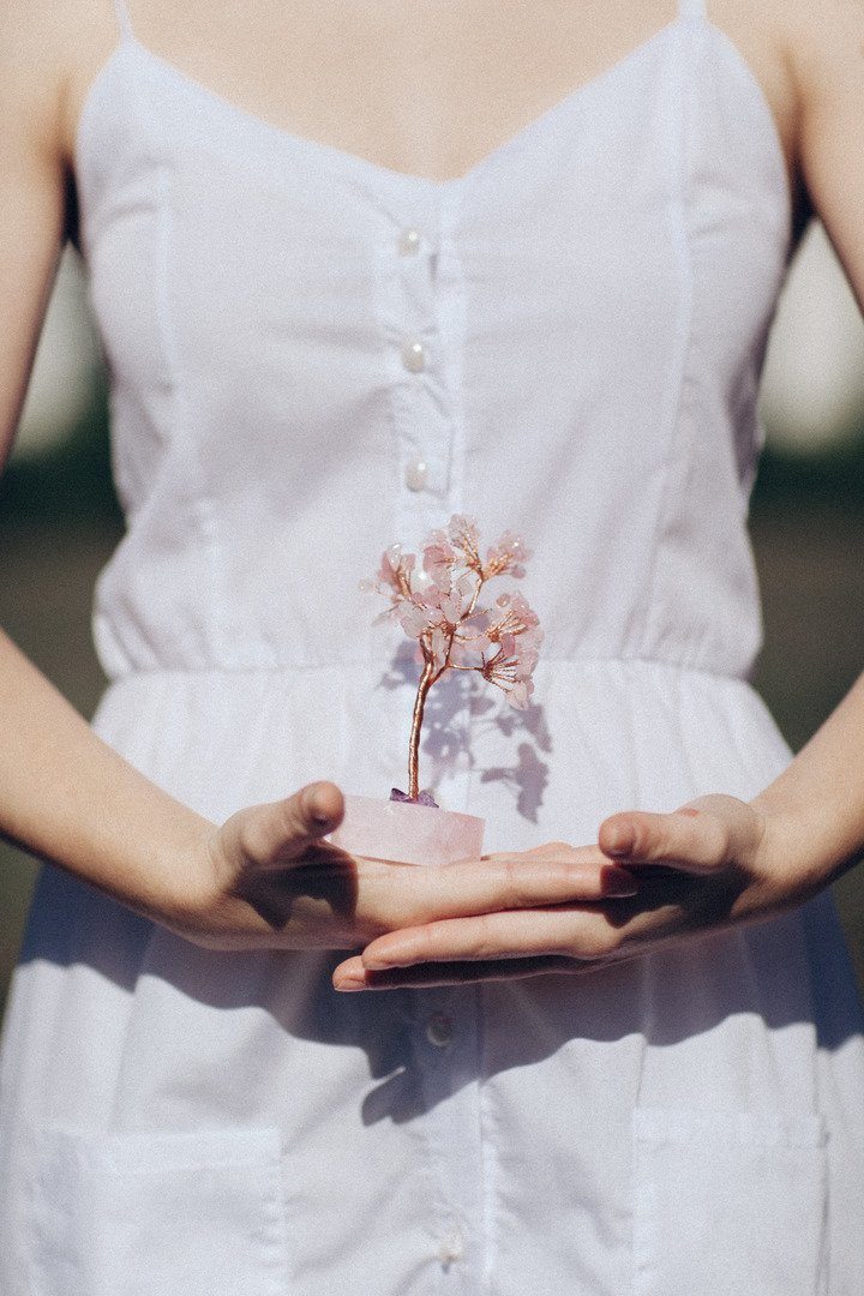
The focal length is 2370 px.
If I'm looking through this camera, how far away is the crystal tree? ~86.0 centimeters
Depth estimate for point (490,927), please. ~80.2 centimeters
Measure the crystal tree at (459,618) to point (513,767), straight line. ~6.6 centimeters
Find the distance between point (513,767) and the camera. ~89.1 centimeters
